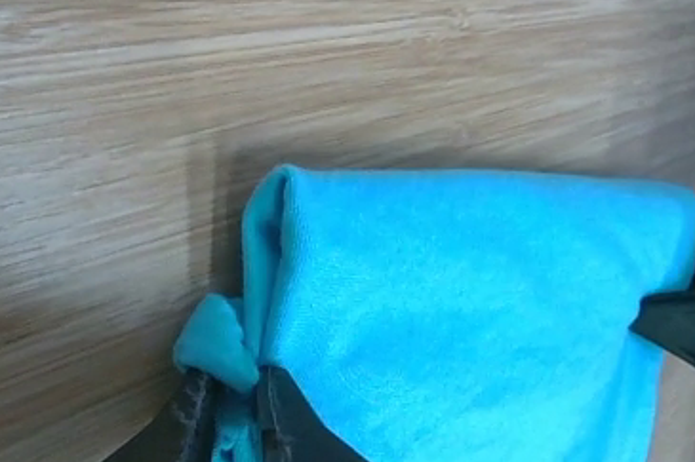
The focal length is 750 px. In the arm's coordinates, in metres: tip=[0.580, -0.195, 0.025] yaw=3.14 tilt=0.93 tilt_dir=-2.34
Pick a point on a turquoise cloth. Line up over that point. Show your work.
Turquoise cloth: pixel (448, 312)
Spot straight below the gripper: (216, 361)
Offset right in the picture ≈ 0.061 m
Offset up in the picture ≈ 0.000 m
Picture right, in the arm's axes = (cos(yaw), sin(yaw)) = (cos(3.14), sin(3.14)) = (-1.000, 0.002)
Picture up, in the arm's axes = (-sin(yaw), cos(yaw)) = (-0.002, -1.000)
Move = offset right × picture right + offset up × picture up = 0.061 × (-1.000, 0.002) + 0.000 × (-0.002, -1.000) = (-0.061, 0.000) m
Target = tip + move = (0.580, -0.195) + (-0.061, 0.000) = (0.519, -0.195) m
Distance to move = √((-0.061)² + 0.000²) = 0.061 m
Already lined up (within 0.02 m)? 0.061 ≥ 0.02, so no
